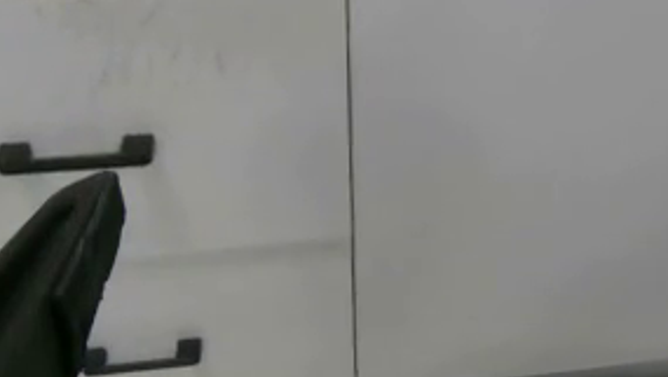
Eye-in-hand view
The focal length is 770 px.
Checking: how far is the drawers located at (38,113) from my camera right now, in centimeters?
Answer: Approximately 51.6 centimeters.
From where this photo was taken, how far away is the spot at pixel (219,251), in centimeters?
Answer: Approximately 60.4 centimeters.
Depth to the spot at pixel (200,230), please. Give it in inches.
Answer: Approximately 23.2 inches.
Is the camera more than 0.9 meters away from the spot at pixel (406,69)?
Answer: No.
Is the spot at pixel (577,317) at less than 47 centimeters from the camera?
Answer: No.
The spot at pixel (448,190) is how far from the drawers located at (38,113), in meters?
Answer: Approximately 0.295 meters.
